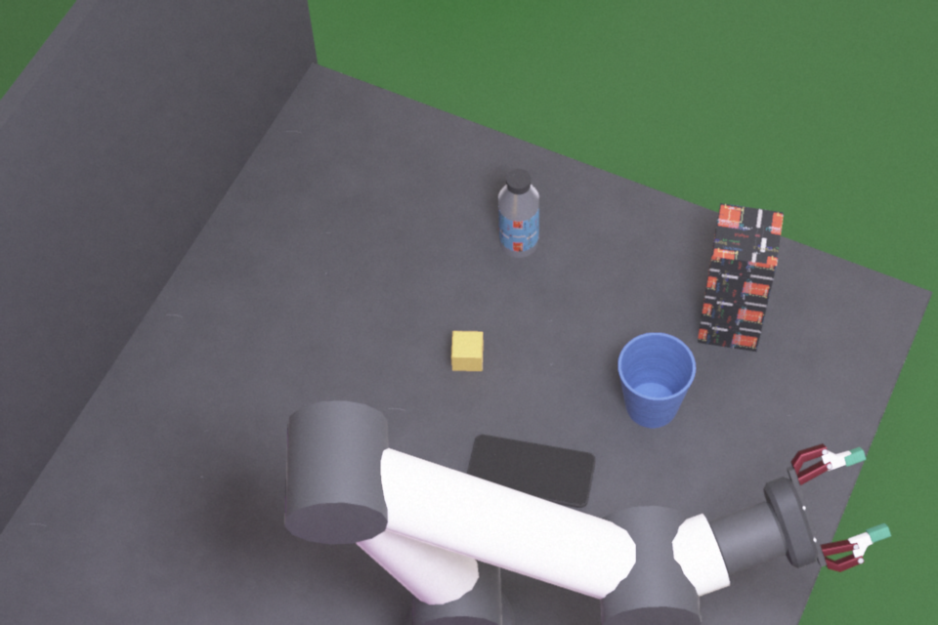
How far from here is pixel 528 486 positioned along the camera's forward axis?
2.057 metres

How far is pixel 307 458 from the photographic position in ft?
5.134

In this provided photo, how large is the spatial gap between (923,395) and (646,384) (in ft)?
3.722

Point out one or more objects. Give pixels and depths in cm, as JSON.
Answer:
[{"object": "block", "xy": [467, 351], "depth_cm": 212.1}, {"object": "phone", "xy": [533, 469], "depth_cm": 206.8}]

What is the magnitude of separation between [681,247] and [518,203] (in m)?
0.238

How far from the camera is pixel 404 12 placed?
140.84 inches

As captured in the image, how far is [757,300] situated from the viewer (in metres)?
2.047

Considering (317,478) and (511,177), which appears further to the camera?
(511,177)

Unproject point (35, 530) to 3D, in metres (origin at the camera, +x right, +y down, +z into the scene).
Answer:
(-0.512, 0.258, 2.055)

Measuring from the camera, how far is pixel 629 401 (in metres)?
2.058

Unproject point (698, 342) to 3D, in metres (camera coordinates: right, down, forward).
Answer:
(0.284, 0.037, 2.157)

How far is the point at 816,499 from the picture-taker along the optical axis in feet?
6.716

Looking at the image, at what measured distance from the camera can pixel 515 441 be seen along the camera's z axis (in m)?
2.087

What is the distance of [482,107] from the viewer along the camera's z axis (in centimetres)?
344.6

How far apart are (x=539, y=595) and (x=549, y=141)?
1554 millimetres

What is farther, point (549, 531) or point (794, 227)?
point (794, 227)

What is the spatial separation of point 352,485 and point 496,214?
2.573 ft

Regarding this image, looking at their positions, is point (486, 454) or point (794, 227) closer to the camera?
point (486, 454)
